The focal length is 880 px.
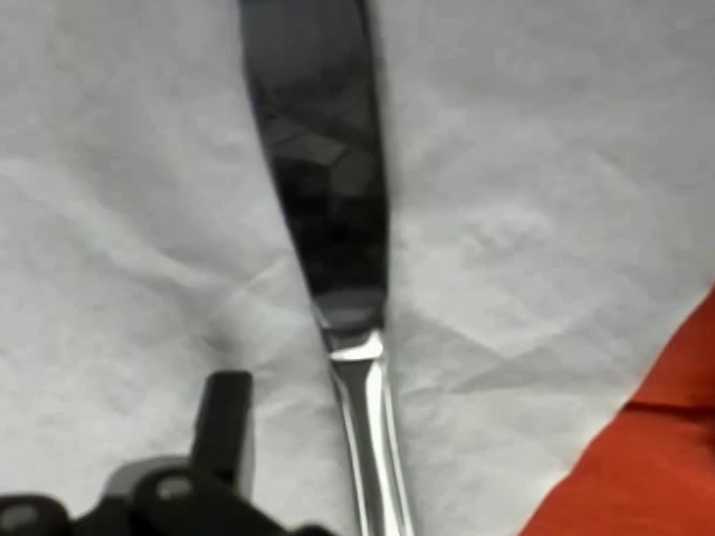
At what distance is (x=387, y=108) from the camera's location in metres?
0.139

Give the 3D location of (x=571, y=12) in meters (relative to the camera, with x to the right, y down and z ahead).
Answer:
(0.031, -0.037, 0.133)

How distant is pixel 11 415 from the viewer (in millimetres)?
165

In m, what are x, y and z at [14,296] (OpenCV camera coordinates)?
(-0.061, 0.005, 0.156)

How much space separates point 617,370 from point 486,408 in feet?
0.079

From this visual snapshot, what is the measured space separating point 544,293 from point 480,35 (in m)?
0.045

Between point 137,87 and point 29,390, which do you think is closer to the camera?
point 137,87

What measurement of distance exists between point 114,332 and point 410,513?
0.218 ft

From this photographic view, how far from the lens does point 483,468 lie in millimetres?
166

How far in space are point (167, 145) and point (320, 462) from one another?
6.7 centimetres

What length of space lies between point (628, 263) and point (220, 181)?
6.9 centimetres

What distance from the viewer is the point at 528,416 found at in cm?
16.1

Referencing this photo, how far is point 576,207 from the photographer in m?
0.145

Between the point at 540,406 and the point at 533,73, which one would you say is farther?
the point at 540,406

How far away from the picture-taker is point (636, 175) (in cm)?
14.2

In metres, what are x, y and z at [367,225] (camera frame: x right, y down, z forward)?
(0.001, -0.007, 0.144)

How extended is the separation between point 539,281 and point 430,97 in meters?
0.037

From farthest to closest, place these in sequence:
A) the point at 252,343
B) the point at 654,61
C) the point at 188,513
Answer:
the point at 252,343, the point at 654,61, the point at 188,513

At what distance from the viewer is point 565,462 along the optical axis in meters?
0.165

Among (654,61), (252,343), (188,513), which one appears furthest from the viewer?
(252,343)

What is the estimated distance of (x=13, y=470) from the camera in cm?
17.1

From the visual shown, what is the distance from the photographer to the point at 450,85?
137mm
